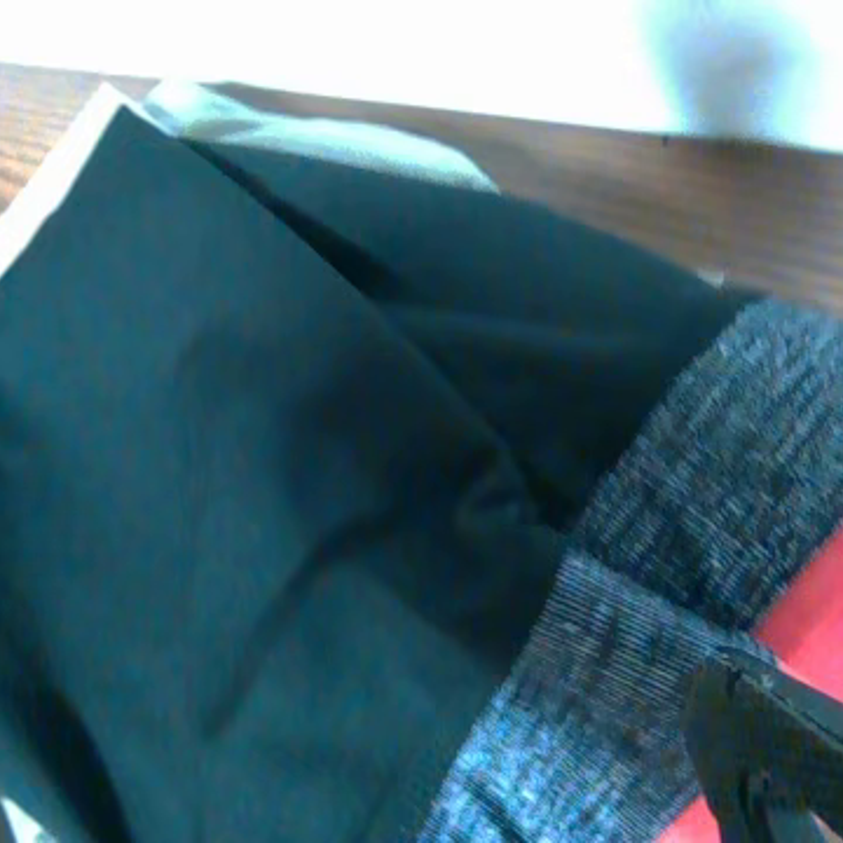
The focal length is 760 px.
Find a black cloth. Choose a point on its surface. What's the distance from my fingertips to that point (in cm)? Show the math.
Where the fingertips would meet: at (323, 691), depth ≈ 9.5 cm
Black cloth: at (305, 373), depth ≈ 21.3 cm
Forward = object depth - fingertip depth = 21.3 - 9.5 = 11.8 cm
Right of the fingertips ≈ -0.6 cm
Down from the fingertips ≈ -4.7 cm
Total distance = sqrt(forward^2 + right^2 + down^2) = sqrt(11.8^2 + (-0.6)^2 + (-4.7)^2) = 12.7 cm
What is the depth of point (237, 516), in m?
0.209
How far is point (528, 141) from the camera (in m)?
0.292
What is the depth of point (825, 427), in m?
0.156
